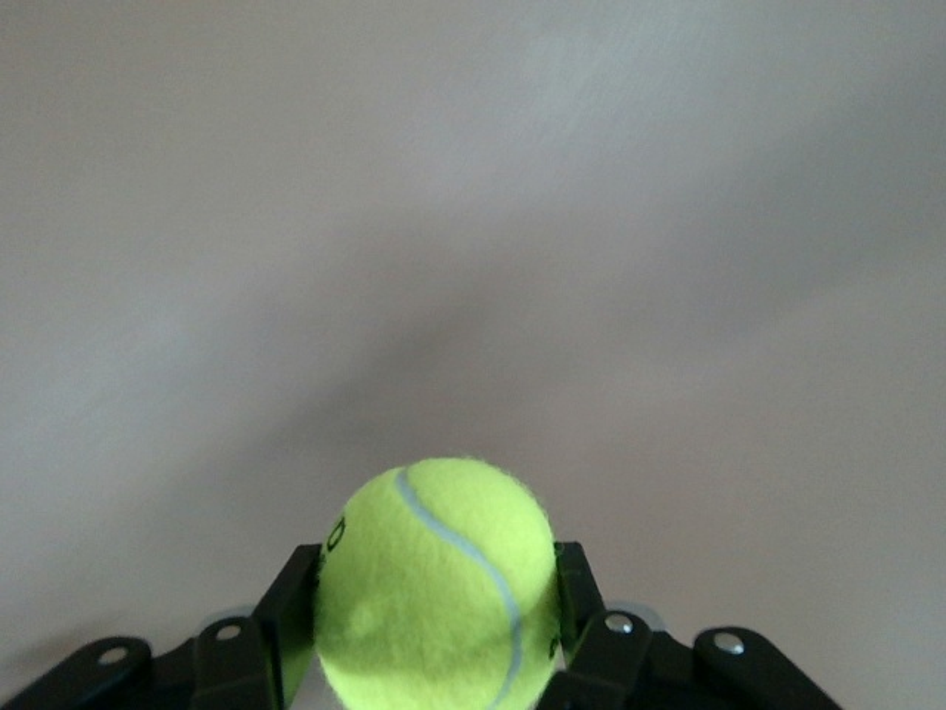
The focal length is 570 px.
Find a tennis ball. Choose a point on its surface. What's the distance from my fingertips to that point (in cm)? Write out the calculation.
Where the fingertips would meet: pixel (438, 565), depth ~ 16.4 cm
Tennis ball: pixel (438, 590), depth ~ 12.3 cm
Forward = object depth - fingertip depth = 12.3 - 16.4 = -4.1 cm
Right of the fingertips ~ 0.3 cm
Down from the fingertips ~ -0.9 cm
Total distance = sqrt(forward**2 + right**2 + down**2) = sqrt((-4.1)**2 + 0.3**2 + (-0.9)**2) = 4.2 cm
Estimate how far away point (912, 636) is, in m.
0.357
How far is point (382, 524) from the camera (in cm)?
13.3
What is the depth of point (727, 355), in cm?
31.0
